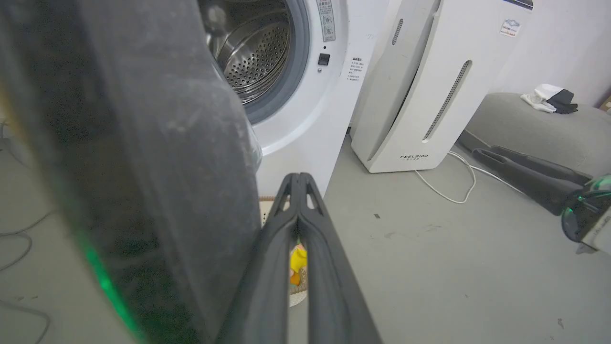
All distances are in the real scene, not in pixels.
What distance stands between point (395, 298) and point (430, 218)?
386 millimetres

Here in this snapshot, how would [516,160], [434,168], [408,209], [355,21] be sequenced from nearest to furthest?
[516,160]
[355,21]
[408,209]
[434,168]

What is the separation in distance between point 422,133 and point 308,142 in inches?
21.78

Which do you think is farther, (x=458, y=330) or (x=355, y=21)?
(x=458, y=330)

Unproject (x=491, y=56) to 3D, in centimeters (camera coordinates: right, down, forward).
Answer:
(62.0, -35.5, 73.6)

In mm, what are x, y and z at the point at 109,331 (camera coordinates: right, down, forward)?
(-384, 333, 445)

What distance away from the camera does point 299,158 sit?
606 mm

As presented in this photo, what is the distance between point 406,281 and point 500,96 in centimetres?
112.4

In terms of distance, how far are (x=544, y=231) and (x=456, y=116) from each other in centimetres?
61.1

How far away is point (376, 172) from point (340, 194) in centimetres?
24.0

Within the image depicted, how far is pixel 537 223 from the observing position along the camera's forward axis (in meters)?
0.935

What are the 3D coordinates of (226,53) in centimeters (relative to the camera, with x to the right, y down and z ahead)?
(-24.3, -36.0, 75.5)

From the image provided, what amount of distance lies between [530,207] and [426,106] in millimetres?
754

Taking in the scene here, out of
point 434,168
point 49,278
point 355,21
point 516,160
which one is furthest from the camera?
point 434,168

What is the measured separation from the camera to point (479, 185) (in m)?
1.091

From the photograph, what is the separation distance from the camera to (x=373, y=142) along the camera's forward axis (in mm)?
964

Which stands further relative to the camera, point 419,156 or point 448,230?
point 419,156

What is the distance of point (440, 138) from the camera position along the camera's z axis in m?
0.945

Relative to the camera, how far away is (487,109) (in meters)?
1.208

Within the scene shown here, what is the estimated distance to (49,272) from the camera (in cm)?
50.4

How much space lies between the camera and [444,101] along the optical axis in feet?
2.668

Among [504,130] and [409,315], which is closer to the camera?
[409,315]

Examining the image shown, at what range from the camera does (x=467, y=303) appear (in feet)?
2.035
